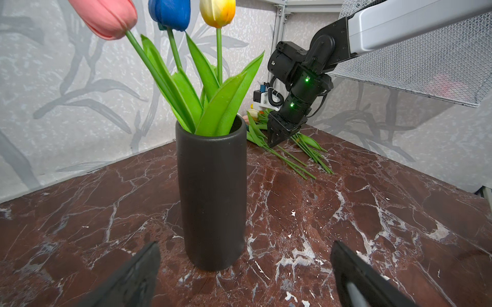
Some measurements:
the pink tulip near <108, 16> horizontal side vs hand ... left
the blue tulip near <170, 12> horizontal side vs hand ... left
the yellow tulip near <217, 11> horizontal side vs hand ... left
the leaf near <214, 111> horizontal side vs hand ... left
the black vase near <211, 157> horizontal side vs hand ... left
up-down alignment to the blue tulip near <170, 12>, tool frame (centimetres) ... up by 12
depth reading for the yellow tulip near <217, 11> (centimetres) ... 15
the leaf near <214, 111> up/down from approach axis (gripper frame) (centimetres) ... up by 5
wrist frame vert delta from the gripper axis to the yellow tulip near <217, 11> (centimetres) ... up by 12
